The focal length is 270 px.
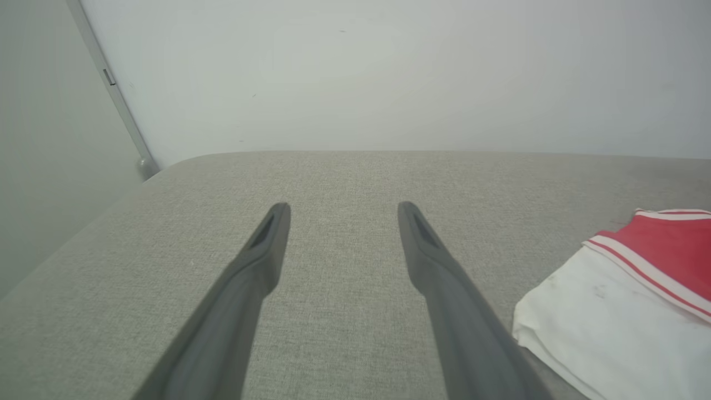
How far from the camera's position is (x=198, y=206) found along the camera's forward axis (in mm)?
318

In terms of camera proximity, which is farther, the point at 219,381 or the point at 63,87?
the point at 63,87

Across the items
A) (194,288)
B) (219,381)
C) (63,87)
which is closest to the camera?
(219,381)

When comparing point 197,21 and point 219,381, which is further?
point 197,21

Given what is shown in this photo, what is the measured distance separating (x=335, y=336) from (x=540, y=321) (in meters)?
0.140

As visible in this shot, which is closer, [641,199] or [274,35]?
[641,199]

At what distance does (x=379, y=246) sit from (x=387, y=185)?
0.351 ft

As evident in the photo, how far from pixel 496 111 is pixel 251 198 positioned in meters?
0.516

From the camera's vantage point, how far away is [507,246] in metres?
0.238

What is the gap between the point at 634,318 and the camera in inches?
7.02

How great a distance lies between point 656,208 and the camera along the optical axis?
10.74 inches

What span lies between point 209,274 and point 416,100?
50.2cm

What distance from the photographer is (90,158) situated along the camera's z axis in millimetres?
568

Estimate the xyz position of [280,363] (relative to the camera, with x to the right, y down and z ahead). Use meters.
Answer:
(-0.048, 0.110, 0.172)

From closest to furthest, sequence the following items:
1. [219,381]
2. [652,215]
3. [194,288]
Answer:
[219,381], [194,288], [652,215]

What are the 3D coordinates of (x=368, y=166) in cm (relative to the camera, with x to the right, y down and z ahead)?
(1.8, -3.5, 38.6)

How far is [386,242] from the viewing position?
0.249 meters

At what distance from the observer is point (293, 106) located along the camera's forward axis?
612 millimetres

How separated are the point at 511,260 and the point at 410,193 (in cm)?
12.6

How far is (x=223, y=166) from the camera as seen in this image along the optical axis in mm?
415

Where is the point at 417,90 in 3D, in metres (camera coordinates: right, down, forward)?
(0.128, -0.210, 0.562)

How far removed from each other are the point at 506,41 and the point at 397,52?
20.0 cm

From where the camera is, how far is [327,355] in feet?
0.569
